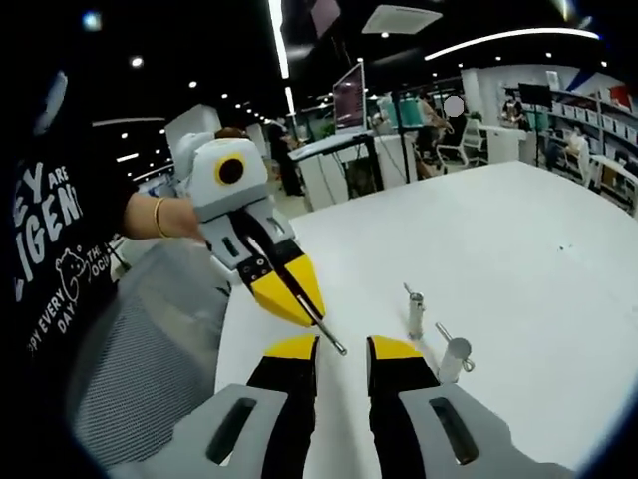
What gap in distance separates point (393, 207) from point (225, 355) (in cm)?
45.8

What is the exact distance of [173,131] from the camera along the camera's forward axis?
9.096 feet

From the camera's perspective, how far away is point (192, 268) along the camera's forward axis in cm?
31.8

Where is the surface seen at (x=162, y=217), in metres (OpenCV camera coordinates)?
(-0.250, -0.039, 0.235)

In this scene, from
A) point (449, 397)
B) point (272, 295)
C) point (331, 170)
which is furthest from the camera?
point (331, 170)

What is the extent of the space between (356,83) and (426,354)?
730 mm

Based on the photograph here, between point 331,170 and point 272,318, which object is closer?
point 272,318

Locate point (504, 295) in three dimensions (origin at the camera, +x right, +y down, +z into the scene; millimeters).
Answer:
(222, 68, 196)

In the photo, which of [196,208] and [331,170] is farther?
[331,170]

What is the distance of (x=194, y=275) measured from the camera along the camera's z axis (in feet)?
1.028

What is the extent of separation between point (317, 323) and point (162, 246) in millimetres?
326

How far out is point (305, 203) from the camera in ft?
10.386

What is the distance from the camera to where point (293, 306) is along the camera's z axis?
0.441 feet

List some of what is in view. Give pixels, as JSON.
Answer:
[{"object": "cotter pin", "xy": [327, 334]}]

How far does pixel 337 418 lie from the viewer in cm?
14.4

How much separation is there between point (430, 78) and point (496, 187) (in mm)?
5622

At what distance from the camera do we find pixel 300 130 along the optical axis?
4271mm

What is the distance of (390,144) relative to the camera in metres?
1.792
